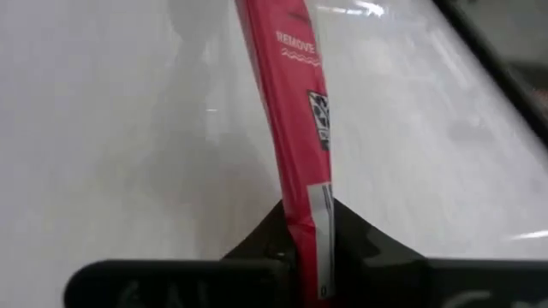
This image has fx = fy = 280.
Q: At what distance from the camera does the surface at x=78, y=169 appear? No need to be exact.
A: 15 cm, roughly.
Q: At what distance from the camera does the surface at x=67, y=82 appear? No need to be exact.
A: 17 cm, roughly.
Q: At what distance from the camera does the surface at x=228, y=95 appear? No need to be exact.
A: 21 cm, roughly.
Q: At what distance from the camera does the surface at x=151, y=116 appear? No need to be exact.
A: 18 cm, roughly.
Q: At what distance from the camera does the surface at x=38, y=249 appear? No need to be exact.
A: 13 cm, roughly.
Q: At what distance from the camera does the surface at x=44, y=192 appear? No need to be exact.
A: 14 cm, roughly.
